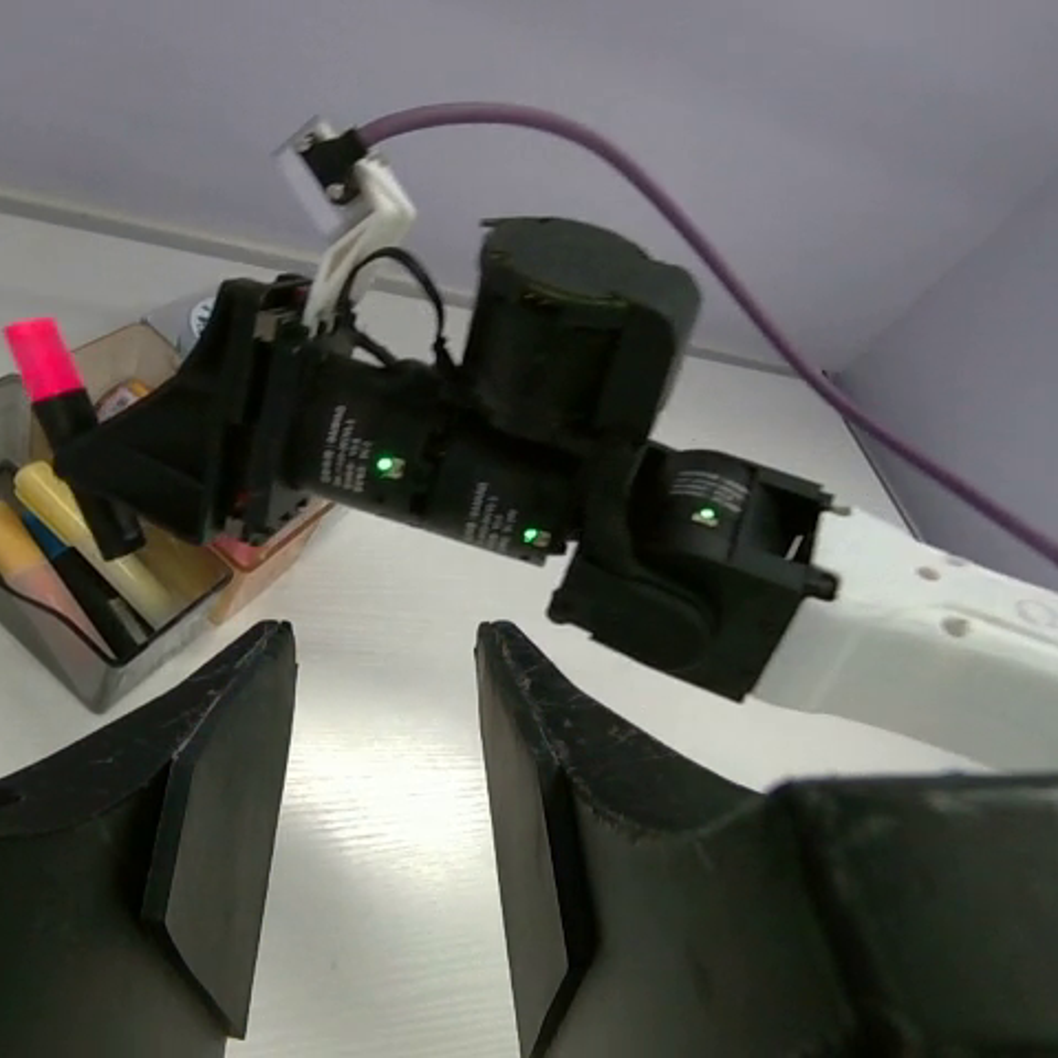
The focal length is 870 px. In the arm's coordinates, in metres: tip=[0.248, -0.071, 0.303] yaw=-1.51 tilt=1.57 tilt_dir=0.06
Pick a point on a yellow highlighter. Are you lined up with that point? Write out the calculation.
Yellow highlighter: pixel (148, 596)
Spot straight below the gripper: (125, 989)
Gap right in the image ≈ -0.027 m, ignoring height (the point only appears right of the landing spot because of the viewpoint)
Gap up in the image ≈ 0.180 m
Image right, in the arm's axes = (cos(yaw), sin(yaw)) = (cos(-1.51), sin(-1.51)) = (0.061, -0.998)
Image up, in the arm's axes = (-sin(yaw), cos(yaw)) = (0.998, 0.061)
Move = gap right × image right + gap up × image up = -0.027 × (0.061, -0.998) + 0.180 × (0.998, 0.061) = (0.178, 0.038) m
Goal = tip + move = (0.248, -0.071) + (0.178, 0.038) = (0.426, -0.033) m
Length of the move = √(0.178² + 0.038²) = 0.182 m
Lined up (within 0.02 m)? 0.182 ≥ 0.02, so no
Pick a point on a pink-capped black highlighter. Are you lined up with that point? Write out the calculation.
Pink-capped black highlighter: pixel (65, 413)
Spot straight below the gripper: (125, 989)
Gap right in the image ≈ -0.081 m
Gap up in the image ≈ 0.180 m
Image right, in the arm's axes = (cos(yaw), sin(yaw)) = (cos(-1.51), sin(-1.51)) = (0.061, -0.998)
Image up, in the arm's axes = (-sin(yaw), cos(yaw)) = (0.998, 0.061)
Move = gap right × image right + gap up × image up = -0.081 × (0.061, -0.998) + 0.180 × (0.998, 0.061) = (0.175, 0.092) m
Goal = tip + move = (0.248, -0.071) + (0.175, 0.092) = (0.423, 0.021) m
Length of the move = √(0.175² + 0.092²) = 0.198 m
Lined up (within 0.02 m)? 0.198 ≥ 0.02, so no
